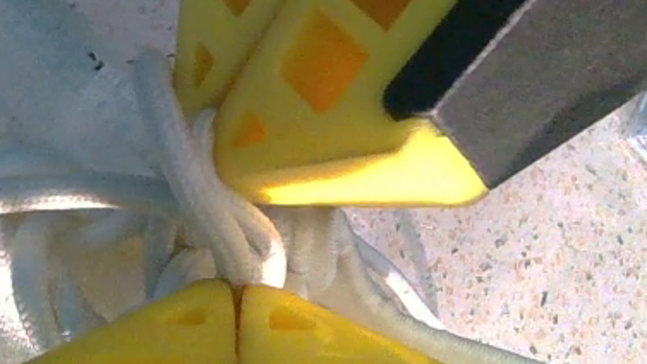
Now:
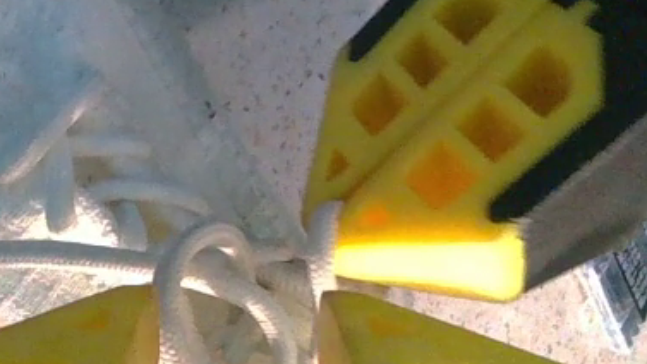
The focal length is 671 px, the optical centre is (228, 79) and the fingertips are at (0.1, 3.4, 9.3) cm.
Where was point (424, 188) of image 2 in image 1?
[306, 80]
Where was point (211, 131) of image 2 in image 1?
[102, 84]
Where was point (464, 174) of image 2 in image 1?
[351, 53]
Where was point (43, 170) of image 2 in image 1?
out of view
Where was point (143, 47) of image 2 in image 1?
out of view
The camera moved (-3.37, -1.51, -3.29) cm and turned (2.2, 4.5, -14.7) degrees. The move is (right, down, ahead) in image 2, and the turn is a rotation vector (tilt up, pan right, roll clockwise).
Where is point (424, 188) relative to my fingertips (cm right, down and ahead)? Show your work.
Match in image 1: (306, 80)
Lens distortion: small
With the camera's turn undone = (306, 80) rotated by (-2.2, -4.5, 14.7) degrees = (248, 118)
Shift in x = 248 − 424 = -176 px
Pixels from centre = 248 − 228 = 20 px
Depth = (focal length × move right − pixels from centre × move ahead) ÷ shift = (671 × (-3.37) − 20 × (-3.29)) ÷ (-176) = (-2261.27 − (-65.8)) ÷ (-176) = -2195.47 ÷ (-176) = 12.5 cm
Right of the camera = (x − centre x) × depth ÷ focal length = (424 − 228) × 12.5 ÷ 671 = 3.7 cm
Down from the camera = (y − centre y) × depth ÷ focal length = (188 − 79) × 12.5 ÷ 671 = 2.0 cm
Offset = (right, down, depth) − fingertips = (3.7, 2.0, 12.5) − (0.1, 3.4, 9.3) = (3.6, -1.4, 3.2) cm
Is that point where the fingertips would close? no
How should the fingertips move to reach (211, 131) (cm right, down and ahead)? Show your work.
Match in image 1: (102, 84)
Lens distortion: small
With the camera's turn undone = (102, 84) rotated by (-2.2, -4.5, 14.7) degrees = (47, 70)
Shift in x = 47 − 211 = -164 px
Pixels from centre = 47 − 228 = -181 px
Depth = (focal length × move right − pixels from centre × move ahead) ÷ shift = (671 × (-3.37) − (-181) × (-3.29)) ÷ (-164) = (-2261.27 − 595.49) ÷ (-164) = -2856.76 ÷ (-164) = 17.4 cm
Right of the camera = (x − centre x) × depth ÷ focal length = (211 − 228) × 17.4 ÷ 671 = -0.4 cm
Down from the camera = (y − centre y) × depth ÷ focal length = (131 − 79) × 17.4 ÷ 671 = 1.3 cm
Offset = (right, down, depth) − fingertips = (-0.4, 1.3, 17.4) − (0.1, 3.4, 9.3) = (-0.5, -2.1, 8.1) cm
Is that point where the fingertips would close? no
